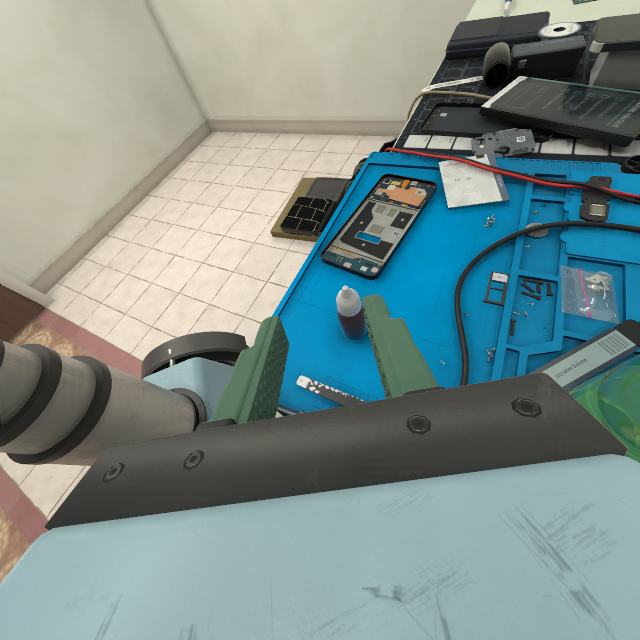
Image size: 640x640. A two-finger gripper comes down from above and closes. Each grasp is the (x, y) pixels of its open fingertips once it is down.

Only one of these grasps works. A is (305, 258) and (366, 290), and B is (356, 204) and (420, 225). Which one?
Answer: B

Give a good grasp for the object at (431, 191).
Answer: [[351, 212], [414, 234]]

